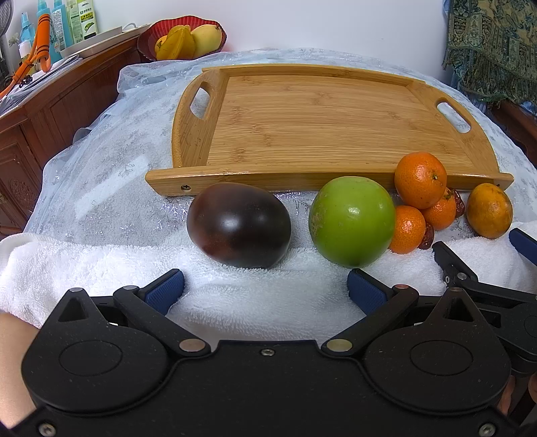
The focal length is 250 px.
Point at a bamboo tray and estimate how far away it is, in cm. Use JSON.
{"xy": [277, 126], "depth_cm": 25.1}
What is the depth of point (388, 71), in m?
0.464
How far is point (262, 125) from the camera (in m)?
0.253
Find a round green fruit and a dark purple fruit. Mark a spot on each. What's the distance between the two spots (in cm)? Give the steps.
Round green fruit: at (351, 213), depth: about 13.9 cm
Dark purple fruit: at (241, 226), depth: about 12.5 cm
Difference in the image plane: about 6.2 cm
Depth difference = 13.9 - 12.5 = 1.4 cm
Total distance = sqrt(difference in the image plane^2 + depth difference^2) = sqrt(6.2^2 + 1.4^2) = 6.4 cm
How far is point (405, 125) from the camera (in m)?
0.262
